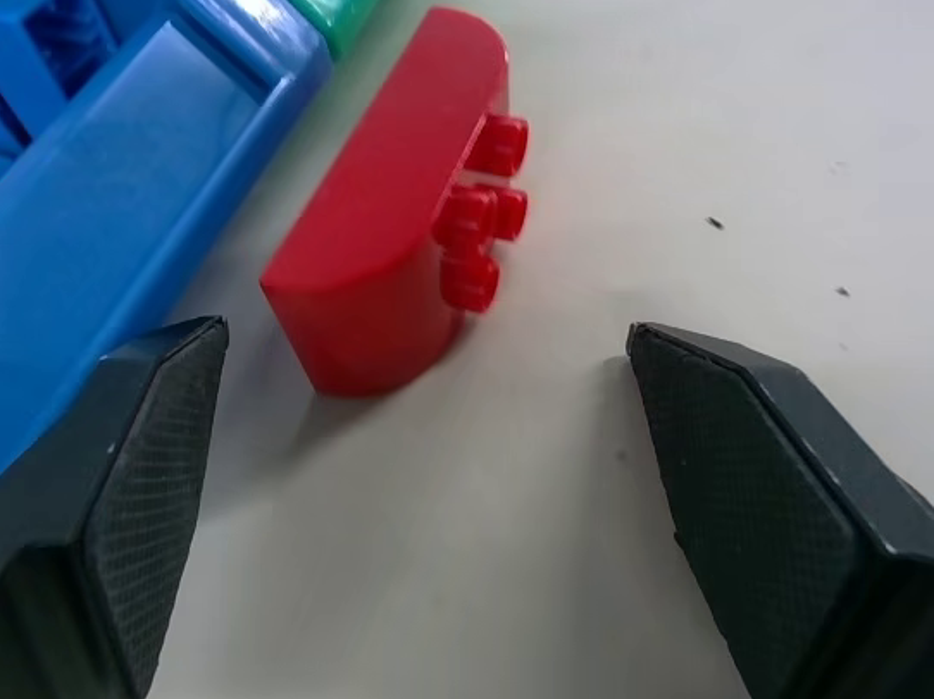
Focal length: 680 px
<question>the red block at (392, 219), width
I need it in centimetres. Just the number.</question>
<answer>2.8</answer>
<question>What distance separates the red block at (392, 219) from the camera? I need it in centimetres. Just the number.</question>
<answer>9.2</answer>
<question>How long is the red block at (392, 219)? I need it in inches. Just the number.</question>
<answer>2.3</answer>
